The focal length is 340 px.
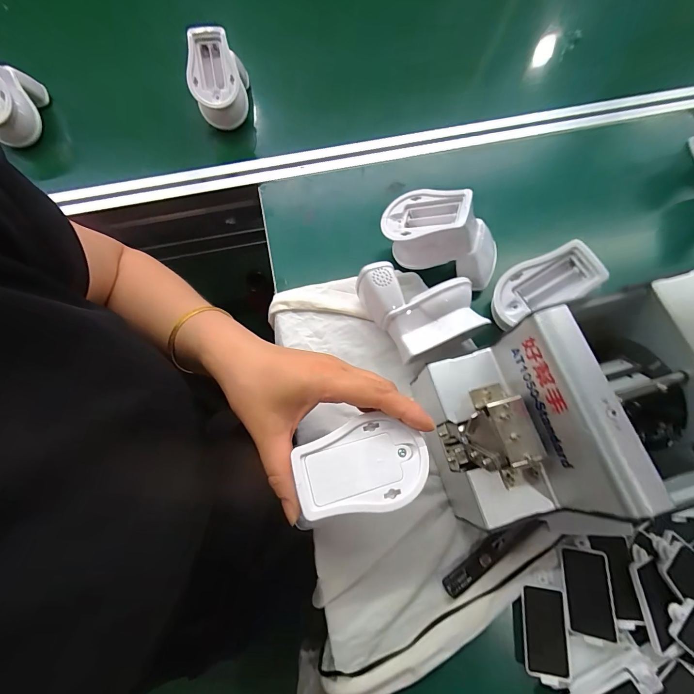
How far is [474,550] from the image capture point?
0.972 ft

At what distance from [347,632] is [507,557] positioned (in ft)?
0.482

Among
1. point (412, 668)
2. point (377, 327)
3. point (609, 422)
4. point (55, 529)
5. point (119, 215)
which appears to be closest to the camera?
point (55, 529)

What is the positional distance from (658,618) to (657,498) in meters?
0.169

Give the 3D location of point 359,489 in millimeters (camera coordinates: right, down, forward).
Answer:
(8, 92, 219)

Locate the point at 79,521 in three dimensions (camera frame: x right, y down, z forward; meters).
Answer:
(-0.132, 0.086, 0.168)

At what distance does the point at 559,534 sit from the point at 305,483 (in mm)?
231

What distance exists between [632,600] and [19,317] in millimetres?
454

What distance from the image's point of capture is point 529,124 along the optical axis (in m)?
0.462

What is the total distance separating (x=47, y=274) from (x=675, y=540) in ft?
1.654

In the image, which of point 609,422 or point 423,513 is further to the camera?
point 423,513

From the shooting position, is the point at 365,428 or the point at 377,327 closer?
the point at 365,428

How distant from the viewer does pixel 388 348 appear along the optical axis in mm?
360

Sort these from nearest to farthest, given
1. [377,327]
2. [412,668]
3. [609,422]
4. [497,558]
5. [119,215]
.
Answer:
1. [609,422]
2. [412,668]
3. [497,558]
4. [377,327]
5. [119,215]

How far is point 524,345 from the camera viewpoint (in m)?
0.232

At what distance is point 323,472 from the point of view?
0.221 metres

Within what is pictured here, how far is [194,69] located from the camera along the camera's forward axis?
41.1 centimetres

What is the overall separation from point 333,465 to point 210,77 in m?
0.482

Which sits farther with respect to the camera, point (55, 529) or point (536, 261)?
point (536, 261)

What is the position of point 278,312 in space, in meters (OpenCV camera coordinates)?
(-0.075, -0.038, 0.375)

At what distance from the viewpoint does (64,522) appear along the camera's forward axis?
0.163 m

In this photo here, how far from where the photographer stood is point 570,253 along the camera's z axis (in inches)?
12.00

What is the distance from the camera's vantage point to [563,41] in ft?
5.158
